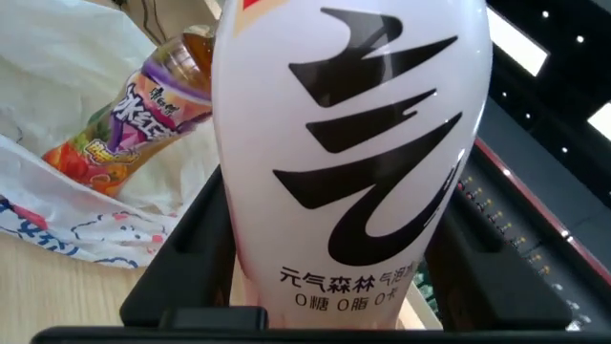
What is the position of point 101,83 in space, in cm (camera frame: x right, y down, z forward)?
(-22.5, -9.9, 34.9)

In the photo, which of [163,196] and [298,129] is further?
[163,196]

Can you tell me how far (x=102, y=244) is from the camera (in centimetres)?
22.5

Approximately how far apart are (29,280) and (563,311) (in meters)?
0.273

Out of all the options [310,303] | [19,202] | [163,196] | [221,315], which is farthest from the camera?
[163,196]

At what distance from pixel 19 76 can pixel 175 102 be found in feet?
0.663

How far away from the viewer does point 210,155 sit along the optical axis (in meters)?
0.414

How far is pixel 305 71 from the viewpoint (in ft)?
0.190

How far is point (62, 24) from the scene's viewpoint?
298 mm

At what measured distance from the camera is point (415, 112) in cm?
6.1

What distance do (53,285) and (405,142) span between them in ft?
0.839

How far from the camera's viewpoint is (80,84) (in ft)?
1.116

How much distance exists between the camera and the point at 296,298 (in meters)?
0.085

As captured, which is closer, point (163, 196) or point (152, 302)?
point (152, 302)

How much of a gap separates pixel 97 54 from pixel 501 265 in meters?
0.400

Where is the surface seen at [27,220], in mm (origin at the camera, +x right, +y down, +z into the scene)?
(-177, 31, 202)

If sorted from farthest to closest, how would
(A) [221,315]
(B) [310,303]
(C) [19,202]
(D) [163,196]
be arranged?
(D) [163,196] > (C) [19,202] > (B) [310,303] > (A) [221,315]

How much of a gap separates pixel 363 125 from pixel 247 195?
0.102 feet

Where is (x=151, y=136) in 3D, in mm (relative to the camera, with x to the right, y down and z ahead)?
(-107, -26, 220)

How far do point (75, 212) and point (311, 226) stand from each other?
21.4 cm

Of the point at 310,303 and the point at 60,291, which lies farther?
the point at 60,291

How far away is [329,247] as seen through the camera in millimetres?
74

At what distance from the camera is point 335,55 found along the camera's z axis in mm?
57
